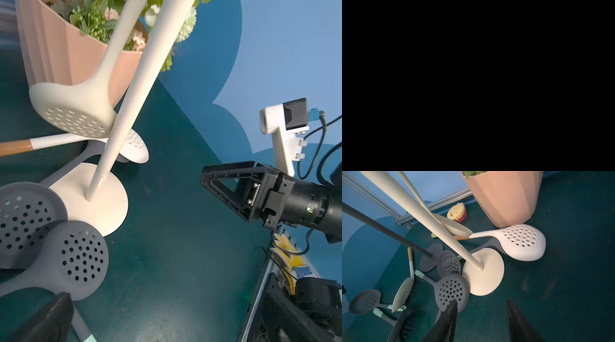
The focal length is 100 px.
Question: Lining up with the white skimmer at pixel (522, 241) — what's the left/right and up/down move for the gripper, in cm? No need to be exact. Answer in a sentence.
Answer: To aim the arm at the white skimmer at pixel (522, 241), jog it 10 cm to the right and 0 cm up.

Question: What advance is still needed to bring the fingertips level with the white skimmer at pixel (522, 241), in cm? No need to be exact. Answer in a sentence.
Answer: Looking down the gripper's axis, the fingertips are behind the white skimmer at pixel (522, 241) by 15 cm.

